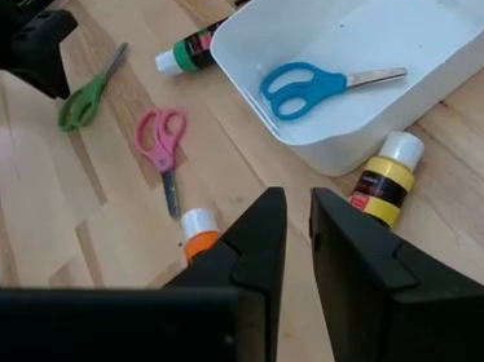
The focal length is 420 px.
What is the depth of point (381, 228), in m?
0.08
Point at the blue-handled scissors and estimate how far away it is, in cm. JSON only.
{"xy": [329, 84], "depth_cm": 35.2}
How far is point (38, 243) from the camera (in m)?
0.42
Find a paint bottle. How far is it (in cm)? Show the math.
Position in the image: (386, 180)
Endpoints: (366, 164), (412, 187)
Size in the image = √((412 − 366)² + (187 − 164)²) = 51 px
Actual size ≈ 3.4 cm
Depth = focal length × actual size ÷ size in the image = 420 × 3.4 ÷ 51 = 28.0 cm
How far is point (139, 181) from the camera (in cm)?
40.6
